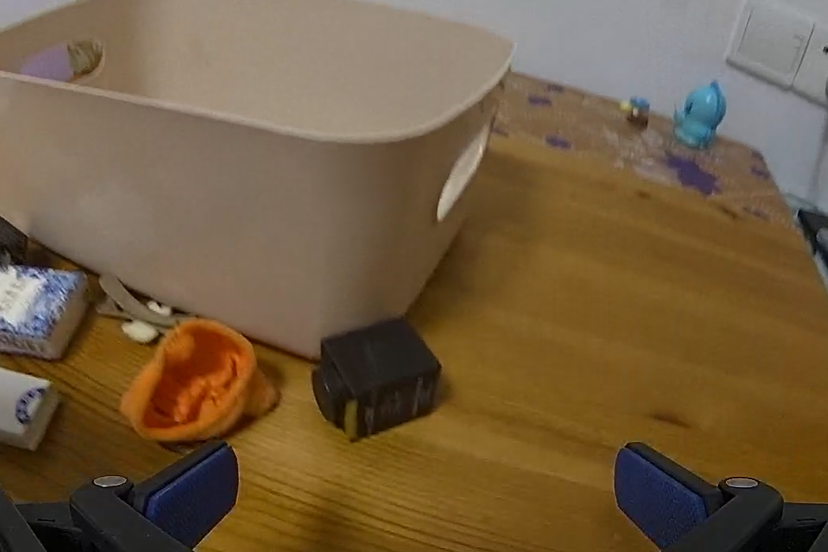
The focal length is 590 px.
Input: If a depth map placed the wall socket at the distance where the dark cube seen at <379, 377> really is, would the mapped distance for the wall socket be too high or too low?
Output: Too low
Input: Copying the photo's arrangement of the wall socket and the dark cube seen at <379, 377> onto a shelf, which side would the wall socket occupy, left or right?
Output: Right
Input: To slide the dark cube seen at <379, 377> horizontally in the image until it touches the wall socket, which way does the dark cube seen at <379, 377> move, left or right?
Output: Right
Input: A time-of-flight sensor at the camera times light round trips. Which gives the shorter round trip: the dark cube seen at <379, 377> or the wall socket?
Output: The dark cube
